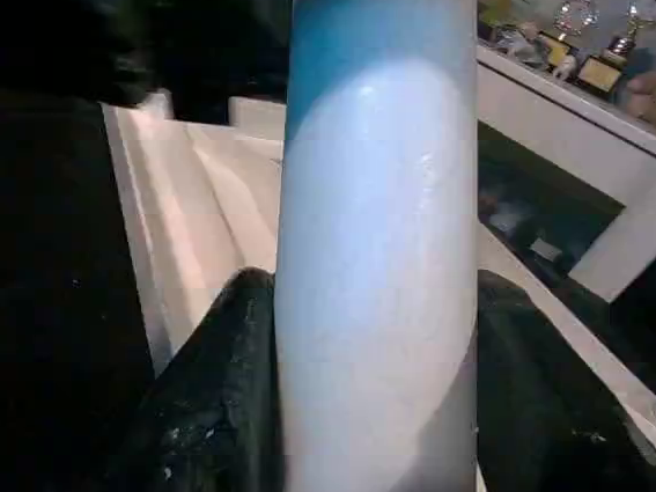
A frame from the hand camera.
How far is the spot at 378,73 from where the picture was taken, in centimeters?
8.7 centimeters
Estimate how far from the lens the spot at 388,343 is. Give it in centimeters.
8.1 centimeters
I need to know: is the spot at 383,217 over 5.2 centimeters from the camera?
yes
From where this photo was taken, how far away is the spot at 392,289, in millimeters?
82 millimeters
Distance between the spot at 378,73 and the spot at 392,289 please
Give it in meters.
0.041 meters
